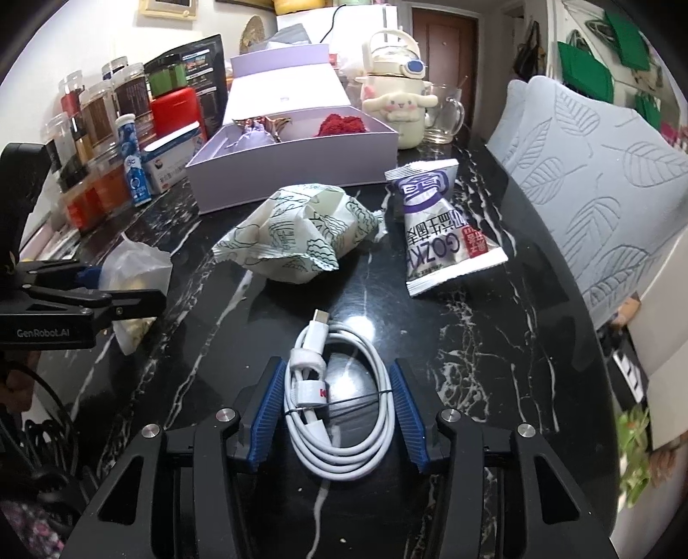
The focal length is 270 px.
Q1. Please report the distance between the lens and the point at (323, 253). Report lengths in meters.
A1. About 0.132 m

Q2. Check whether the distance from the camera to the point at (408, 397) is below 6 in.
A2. Yes

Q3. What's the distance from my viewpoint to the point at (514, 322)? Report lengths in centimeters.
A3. About 14.2 cm

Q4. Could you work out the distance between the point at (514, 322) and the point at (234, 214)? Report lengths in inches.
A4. About 10.2 in

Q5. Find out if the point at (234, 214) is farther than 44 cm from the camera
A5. No

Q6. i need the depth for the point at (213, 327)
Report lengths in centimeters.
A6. About 15.2 cm

